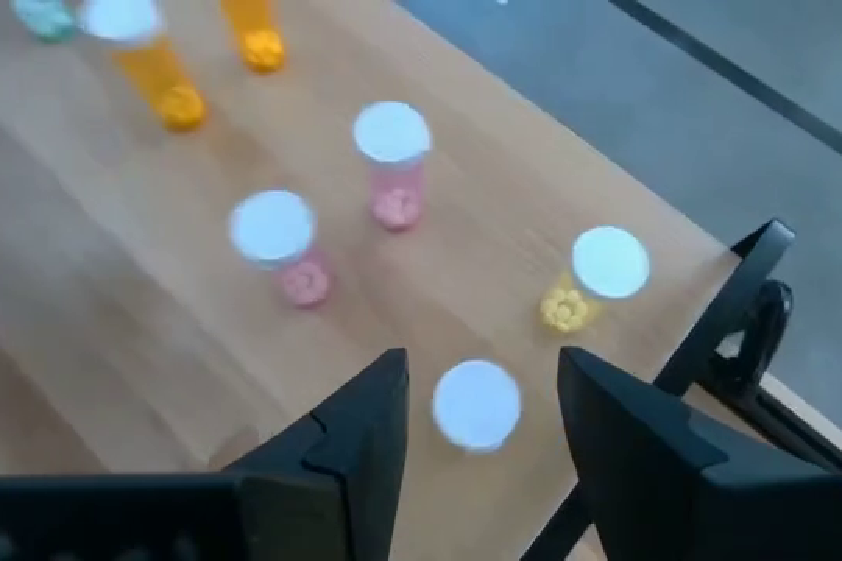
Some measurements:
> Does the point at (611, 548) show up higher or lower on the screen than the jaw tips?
Lower.
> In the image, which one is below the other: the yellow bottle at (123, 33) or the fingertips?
The fingertips.
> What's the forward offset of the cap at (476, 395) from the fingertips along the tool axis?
1.5 in.
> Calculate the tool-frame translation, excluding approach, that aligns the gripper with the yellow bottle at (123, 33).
Left 5.3 in, up 3.0 in.
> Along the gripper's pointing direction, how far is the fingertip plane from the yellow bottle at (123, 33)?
4.7 in.
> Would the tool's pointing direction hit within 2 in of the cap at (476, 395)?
Yes.
